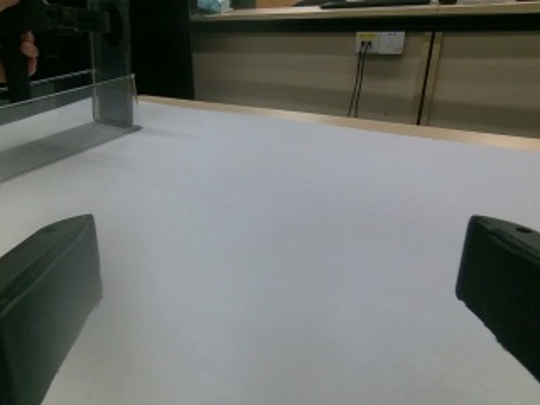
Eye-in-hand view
distance from camera to the surface at (102, 142)?
A. 86.3 cm
B. 23.2 cm
C. 12.0 cm
D. 44.8 cm
D. 44.8 cm
I need to know which of the power socket seen at (378, 41) and the surface at (294, 215) is farther from the camera.
A. the power socket seen at (378, 41)
B. the surface at (294, 215)
A. the power socket seen at (378, 41)
Where along the depth axis is the surface at (429, 280), counting from the camera?
A. 22.6 cm
B. 4.9 cm
C. 2.3 cm
D. 10.5 cm
A. 22.6 cm
Tell me the distance from the viewpoint to the surface at (296, 289).
A. 13.0 cm
B. 22.2 cm
C. 7.6 cm
B. 22.2 cm
Could you work out the distance between the surface at (296, 289) and the power socket seen at (378, 41)?
A. 209.6 cm
B. 93.8 cm
C. 62.8 cm
D. 140.2 cm
D. 140.2 cm
